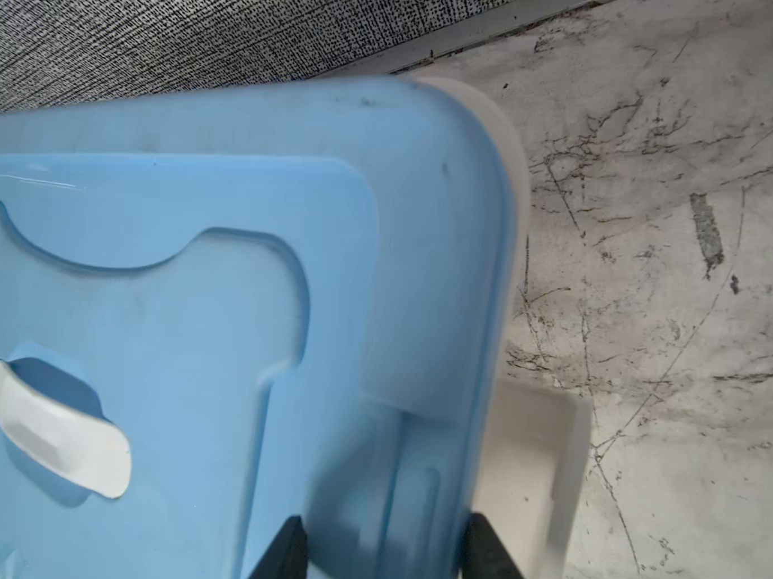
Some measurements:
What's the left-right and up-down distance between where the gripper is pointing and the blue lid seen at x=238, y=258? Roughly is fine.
left by 2 in and up by 2 in
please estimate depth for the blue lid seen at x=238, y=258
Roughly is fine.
about 4 in
